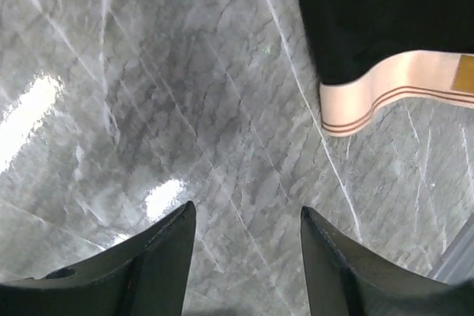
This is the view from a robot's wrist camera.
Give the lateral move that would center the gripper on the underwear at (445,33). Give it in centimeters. Right 12.9 cm.
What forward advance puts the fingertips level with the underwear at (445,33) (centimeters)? 13.5 cm.
